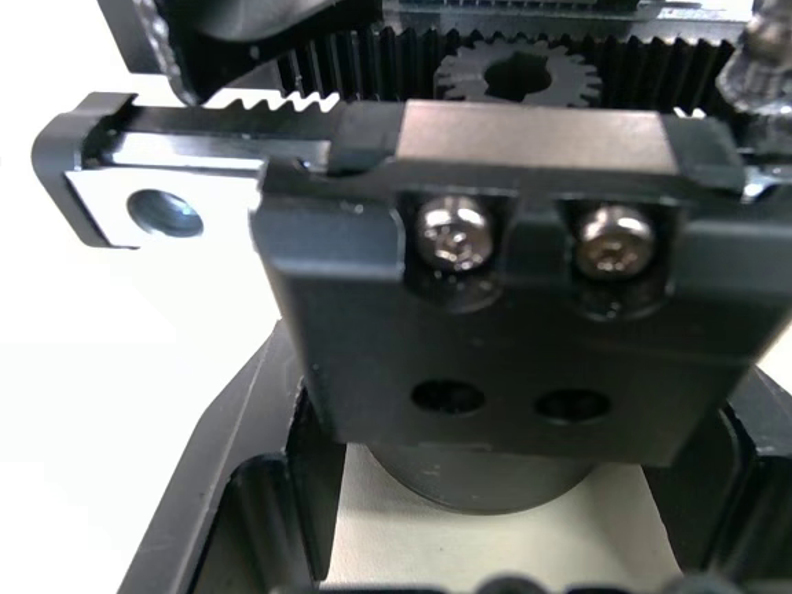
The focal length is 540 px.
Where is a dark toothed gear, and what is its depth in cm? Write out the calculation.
Location: (520, 72)
Edges: (439, 66), (599, 76)
Apparent size = √((599 - 439)² + (76 - 66)²) = 160 px
Actual size ≈ 1.6 cm
Distance from the camera = focal length · actual size / apparent size = 540 · 1.6 / 160 = 5.4 cm
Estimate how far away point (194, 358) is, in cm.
10.0
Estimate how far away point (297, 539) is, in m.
0.061
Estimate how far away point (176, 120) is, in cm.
5.1
